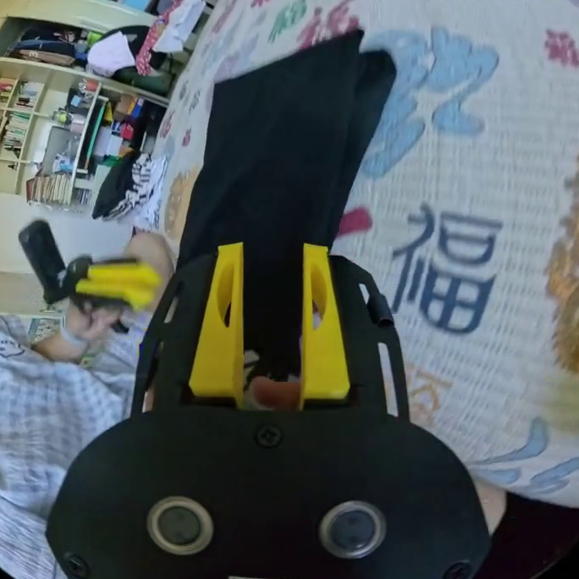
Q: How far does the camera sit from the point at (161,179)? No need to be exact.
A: 565 millimetres
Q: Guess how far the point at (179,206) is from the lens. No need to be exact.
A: 474 millimetres
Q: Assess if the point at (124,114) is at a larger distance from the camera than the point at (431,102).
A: yes
